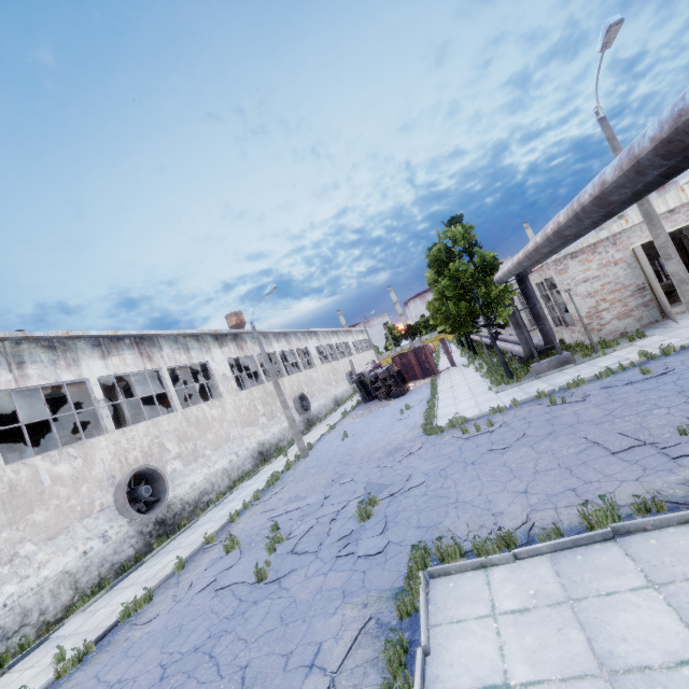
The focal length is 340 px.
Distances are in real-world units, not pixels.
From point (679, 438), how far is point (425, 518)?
5.54m

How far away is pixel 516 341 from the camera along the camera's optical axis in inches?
953

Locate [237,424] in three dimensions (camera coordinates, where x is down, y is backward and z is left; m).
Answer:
(5.39, -23.17, 7.21)

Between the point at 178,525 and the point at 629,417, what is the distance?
58.3ft

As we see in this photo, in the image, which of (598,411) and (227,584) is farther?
(598,411)

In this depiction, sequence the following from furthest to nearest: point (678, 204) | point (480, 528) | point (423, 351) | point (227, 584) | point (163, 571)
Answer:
point (423, 351) > point (678, 204) > point (163, 571) > point (227, 584) > point (480, 528)

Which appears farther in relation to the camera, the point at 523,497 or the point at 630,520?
the point at 523,497

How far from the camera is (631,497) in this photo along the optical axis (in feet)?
19.7

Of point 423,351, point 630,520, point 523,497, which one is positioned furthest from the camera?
point 423,351

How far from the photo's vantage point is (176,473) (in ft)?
56.9

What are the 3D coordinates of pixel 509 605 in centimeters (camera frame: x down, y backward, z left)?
(371, -489, -235)

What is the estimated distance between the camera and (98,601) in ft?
38.2

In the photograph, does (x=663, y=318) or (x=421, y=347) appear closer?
(x=663, y=318)

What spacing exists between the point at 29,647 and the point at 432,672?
41.2ft

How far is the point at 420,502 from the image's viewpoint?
29.7ft

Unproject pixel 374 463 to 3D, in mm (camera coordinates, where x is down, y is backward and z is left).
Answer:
(4824, -13969, -1200)

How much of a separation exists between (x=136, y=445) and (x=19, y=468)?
176 inches

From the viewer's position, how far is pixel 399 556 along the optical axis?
23.3 ft

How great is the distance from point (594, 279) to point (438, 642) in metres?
19.3

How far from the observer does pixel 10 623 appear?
10.2 metres

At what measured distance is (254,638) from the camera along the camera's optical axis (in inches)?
254

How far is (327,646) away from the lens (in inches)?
218

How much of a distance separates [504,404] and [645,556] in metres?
10.1
